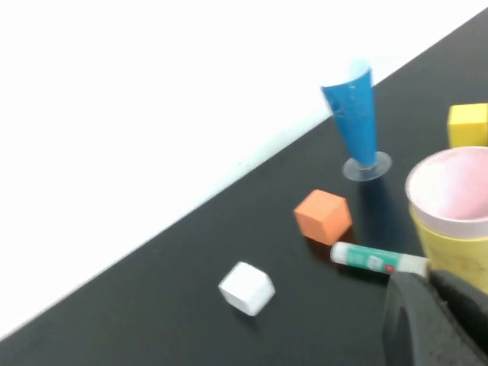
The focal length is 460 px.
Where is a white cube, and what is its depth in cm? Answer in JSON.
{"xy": [248, 289], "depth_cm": 42.9}
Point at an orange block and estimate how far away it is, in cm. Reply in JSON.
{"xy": [322, 215], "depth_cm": 44.9}
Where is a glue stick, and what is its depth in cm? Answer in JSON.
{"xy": [345, 253], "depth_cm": 42.7}
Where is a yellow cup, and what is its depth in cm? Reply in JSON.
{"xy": [463, 257], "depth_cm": 31.6}
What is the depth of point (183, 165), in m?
0.592
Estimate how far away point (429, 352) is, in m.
0.077
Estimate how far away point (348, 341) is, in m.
0.377
